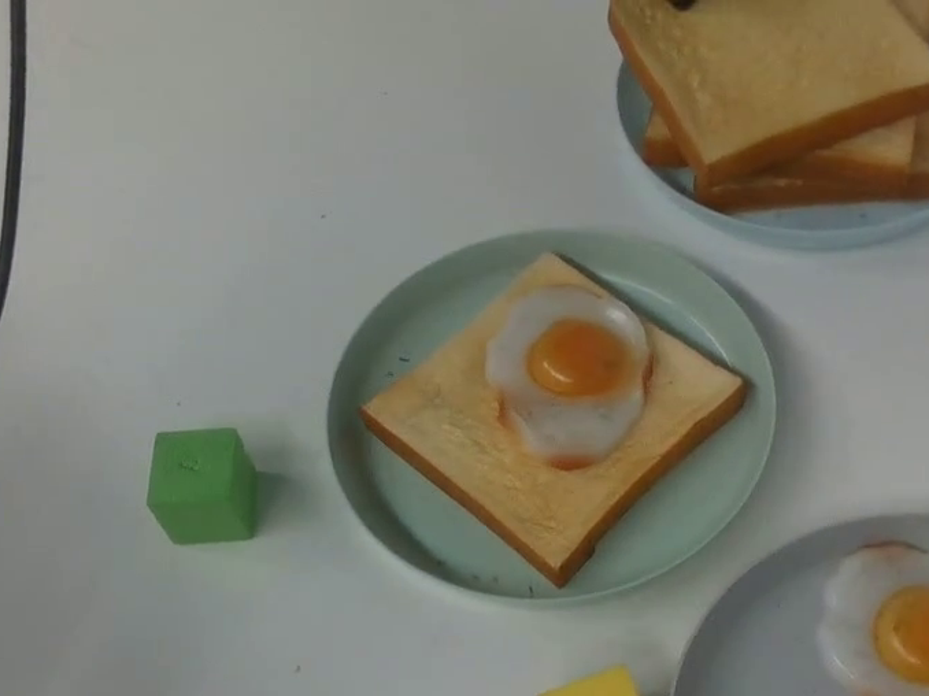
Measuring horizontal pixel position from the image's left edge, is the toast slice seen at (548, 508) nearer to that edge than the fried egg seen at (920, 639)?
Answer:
Yes
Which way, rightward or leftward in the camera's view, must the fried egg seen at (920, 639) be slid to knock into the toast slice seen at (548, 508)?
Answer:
Leftward
